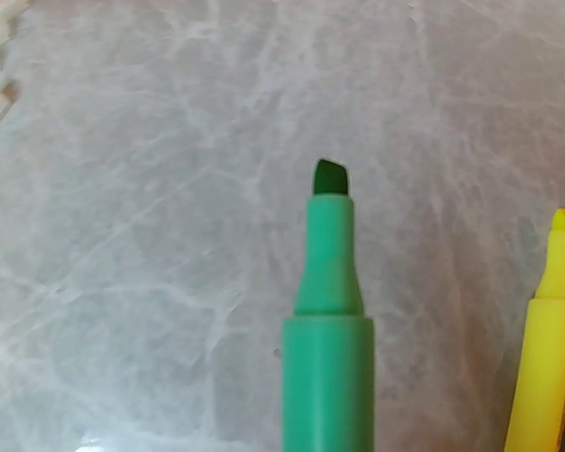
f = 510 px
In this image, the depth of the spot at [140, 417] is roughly 5.4 in.
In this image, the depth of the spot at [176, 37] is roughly 6.8 in.
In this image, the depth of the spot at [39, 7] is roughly 7.8 in.
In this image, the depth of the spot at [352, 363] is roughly 2.8 in.
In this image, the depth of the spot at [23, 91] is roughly 7.3 in.
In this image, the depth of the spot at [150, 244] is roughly 6.0 in.
